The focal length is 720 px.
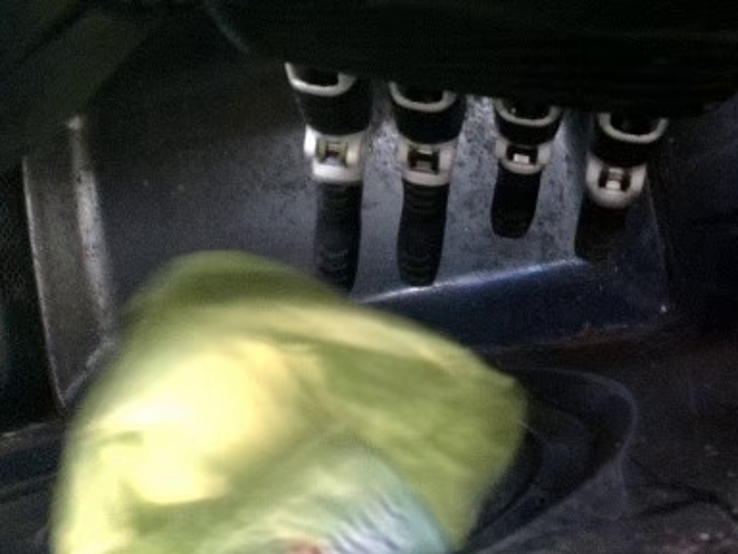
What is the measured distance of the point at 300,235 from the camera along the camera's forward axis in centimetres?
32.4

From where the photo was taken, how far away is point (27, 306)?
0.335 meters

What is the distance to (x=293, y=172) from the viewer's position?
325 millimetres

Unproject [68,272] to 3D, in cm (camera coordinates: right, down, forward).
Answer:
(-15.0, -0.2, 34.7)

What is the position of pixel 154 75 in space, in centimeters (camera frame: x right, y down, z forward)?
(-10.6, -9.7, 34.0)

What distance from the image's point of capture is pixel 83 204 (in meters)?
0.350

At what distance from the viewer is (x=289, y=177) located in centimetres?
32.5

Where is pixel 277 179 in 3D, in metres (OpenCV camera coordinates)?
(-0.042, -0.044, 0.327)

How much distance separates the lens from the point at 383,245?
0.312 metres

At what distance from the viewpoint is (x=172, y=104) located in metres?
0.339

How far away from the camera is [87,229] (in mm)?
350

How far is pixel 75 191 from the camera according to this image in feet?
1.145
